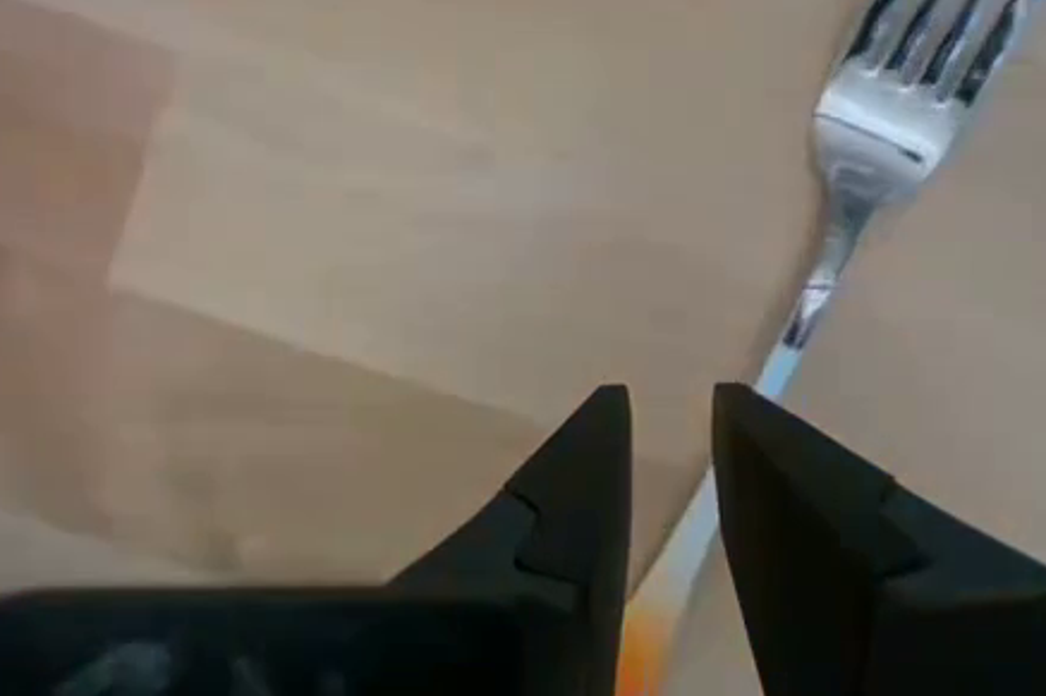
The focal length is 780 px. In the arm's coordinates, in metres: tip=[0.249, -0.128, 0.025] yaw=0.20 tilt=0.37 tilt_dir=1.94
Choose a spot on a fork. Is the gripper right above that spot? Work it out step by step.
Fork: at (937, 34)
Spot straight below the gripper: (672, 388)
Offset right in the picture ≈ 0.051 m
Offset up in the picture ≈ 0.069 m
Picture right, in the arm's axes = (cos(yaw), sin(yaw)) = (cos(0.20), sin(0.20)) = (0.980, 0.199)
Picture up, in the arm's axes = (-sin(yaw), cos(yaw)) = (-0.199, 0.980)
Move = offset right * picture right + offset up * picture up = 0.051 * (0.980, 0.199) + 0.069 * (-0.199, 0.980) = (0.036, 0.078) m
Goal = tip + move = (0.249, -0.128) + (0.036, 0.078) = (0.285, -0.050) m
Length of the move = sqrt(0.036^2 + 0.078^2) = 0.086 m
Lined up (within 0.02 m)? 0.086 >= 0.02, so no
